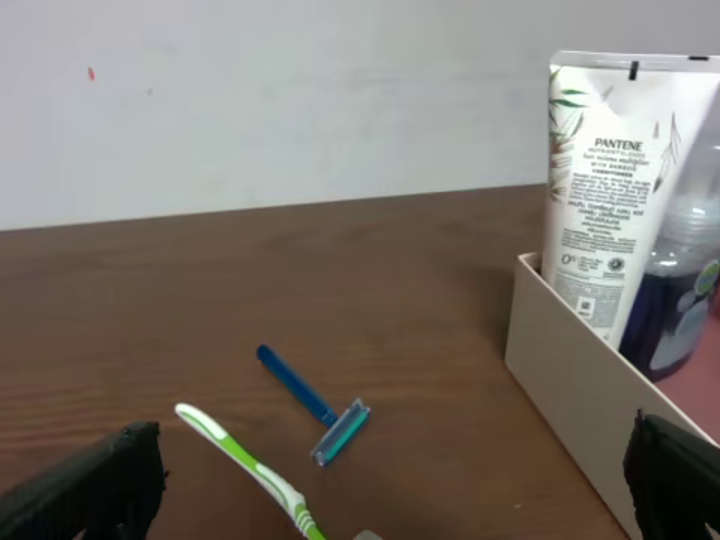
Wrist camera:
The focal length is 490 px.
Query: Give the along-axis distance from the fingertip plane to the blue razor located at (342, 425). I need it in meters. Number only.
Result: 0.159
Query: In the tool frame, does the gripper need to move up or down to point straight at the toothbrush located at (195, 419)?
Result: down
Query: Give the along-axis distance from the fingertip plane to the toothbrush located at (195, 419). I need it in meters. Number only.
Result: 0.163
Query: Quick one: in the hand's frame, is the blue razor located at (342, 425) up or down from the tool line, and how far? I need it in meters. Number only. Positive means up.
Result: -0.147
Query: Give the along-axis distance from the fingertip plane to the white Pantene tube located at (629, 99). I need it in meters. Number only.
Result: 0.171
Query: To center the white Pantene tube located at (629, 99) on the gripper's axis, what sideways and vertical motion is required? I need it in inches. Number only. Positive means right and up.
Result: 4.5, 1.7
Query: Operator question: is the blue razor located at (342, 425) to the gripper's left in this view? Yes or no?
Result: yes
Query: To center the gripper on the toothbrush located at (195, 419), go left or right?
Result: left
